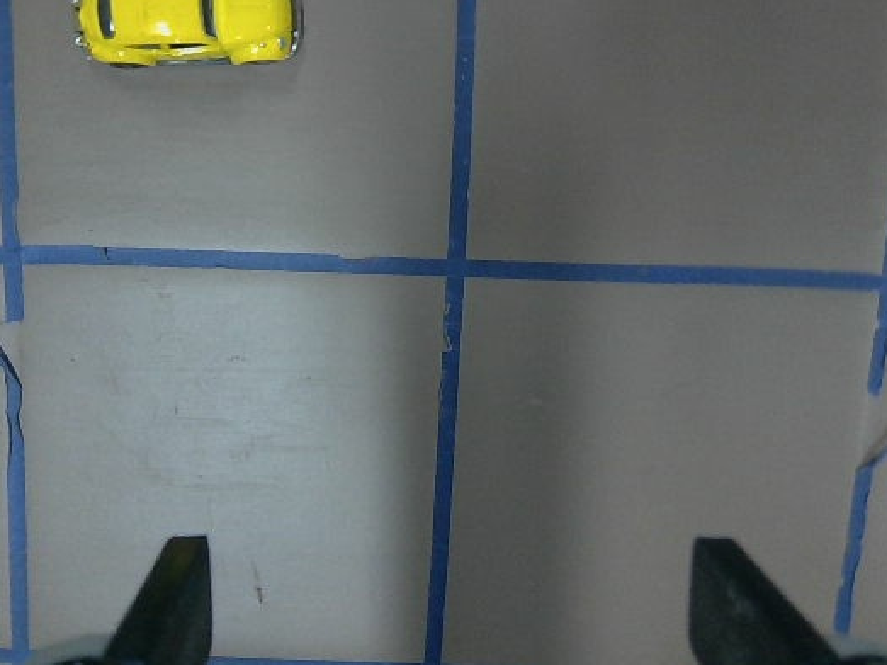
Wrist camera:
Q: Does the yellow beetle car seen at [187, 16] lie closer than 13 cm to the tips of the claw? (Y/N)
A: N.
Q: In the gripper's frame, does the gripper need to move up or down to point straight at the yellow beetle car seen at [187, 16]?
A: Up.
